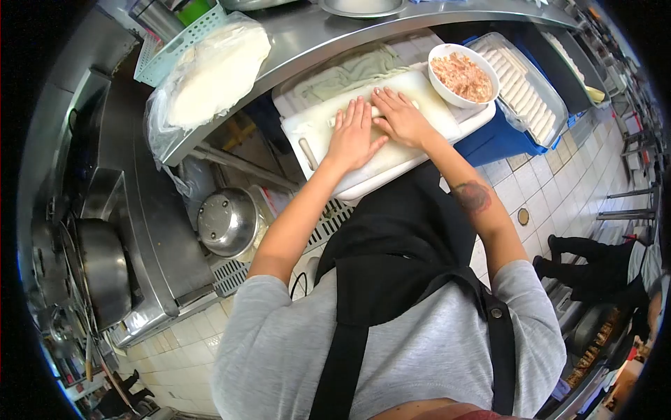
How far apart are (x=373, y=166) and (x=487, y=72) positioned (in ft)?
1.338

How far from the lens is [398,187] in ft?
1.850

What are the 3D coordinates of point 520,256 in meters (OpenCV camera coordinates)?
(0.279, 0.057, 0.260)

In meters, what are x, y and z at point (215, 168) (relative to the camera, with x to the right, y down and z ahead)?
(-0.760, -0.302, 1.058)

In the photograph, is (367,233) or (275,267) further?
(367,233)

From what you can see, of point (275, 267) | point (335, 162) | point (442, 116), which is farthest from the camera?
point (442, 116)

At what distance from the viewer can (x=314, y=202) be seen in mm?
363

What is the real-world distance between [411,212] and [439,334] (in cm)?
38.8

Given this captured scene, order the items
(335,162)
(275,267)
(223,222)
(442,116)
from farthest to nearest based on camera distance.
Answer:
1. (223,222)
2. (442,116)
3. (335,162)
4. (275,267)

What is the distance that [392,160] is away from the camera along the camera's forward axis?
441 mm

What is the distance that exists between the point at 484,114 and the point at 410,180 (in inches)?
11.31

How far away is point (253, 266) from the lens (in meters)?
0.328

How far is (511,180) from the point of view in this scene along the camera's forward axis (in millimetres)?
1089

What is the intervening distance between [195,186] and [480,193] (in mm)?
1035

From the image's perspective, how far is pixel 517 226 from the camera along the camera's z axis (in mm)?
1107

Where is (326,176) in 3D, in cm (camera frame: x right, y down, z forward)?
(-3.4, -7.5, 36.5)

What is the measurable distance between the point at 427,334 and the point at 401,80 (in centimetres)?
52.2

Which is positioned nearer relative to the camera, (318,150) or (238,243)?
(318,150)

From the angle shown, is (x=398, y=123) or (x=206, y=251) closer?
(x=398, y=123)

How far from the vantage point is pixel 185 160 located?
2.695 feet

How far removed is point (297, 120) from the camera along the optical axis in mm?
439

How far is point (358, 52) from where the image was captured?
1.411 feet

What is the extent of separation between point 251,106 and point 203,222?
0.687 metres
